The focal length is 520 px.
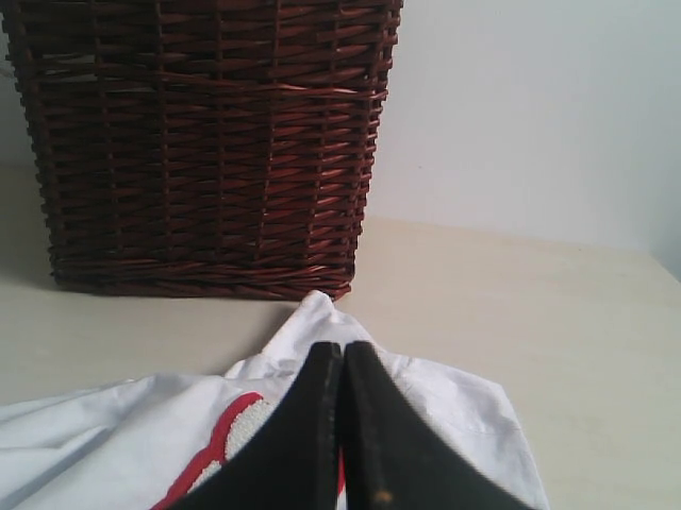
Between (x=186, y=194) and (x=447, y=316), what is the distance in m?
0.276

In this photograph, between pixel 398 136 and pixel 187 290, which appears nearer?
pixel 187 290

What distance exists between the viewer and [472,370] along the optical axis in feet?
1.495

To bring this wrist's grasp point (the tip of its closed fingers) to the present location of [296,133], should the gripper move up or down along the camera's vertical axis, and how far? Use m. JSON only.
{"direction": "up", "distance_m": 0.118}

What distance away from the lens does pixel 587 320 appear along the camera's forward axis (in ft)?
1.821

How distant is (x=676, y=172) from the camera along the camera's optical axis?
663 millimetres

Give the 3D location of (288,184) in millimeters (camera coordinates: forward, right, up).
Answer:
(456, -43, 44)

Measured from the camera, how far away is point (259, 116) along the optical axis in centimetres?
42.0

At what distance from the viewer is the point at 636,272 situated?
0.675 meters

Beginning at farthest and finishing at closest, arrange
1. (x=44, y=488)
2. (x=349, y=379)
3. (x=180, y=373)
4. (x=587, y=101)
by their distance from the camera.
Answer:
(x=587, y=101), (x=180, y=373), (x=44, y=488), (x=349, y=379)

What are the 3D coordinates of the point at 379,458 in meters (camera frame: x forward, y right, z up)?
(0.072, 0.006, -0.031)

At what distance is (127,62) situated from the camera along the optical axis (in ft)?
1.275

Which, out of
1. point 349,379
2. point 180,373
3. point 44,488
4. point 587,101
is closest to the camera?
point 349,379

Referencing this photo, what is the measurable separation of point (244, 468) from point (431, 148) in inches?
24.91

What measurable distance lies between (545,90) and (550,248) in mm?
209

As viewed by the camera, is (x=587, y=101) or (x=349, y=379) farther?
(x=587, y=101)

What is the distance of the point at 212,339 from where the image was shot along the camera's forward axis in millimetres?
447

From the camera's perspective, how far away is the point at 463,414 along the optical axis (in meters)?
0.404

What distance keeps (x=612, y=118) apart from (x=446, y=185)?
209 millimetres

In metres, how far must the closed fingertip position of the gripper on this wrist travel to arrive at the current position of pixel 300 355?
0.315

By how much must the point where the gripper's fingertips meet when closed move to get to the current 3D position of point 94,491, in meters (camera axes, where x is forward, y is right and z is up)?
(0.184, -0.142, -0.114)

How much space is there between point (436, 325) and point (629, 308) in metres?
0.244

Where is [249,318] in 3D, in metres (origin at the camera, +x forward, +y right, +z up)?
(0.480, -0.081, -0.077)

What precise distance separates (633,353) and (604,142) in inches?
10.66

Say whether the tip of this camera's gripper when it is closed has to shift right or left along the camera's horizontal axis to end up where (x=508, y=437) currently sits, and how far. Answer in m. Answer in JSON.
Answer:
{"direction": "right", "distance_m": 0.124}

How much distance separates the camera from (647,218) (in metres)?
0.698
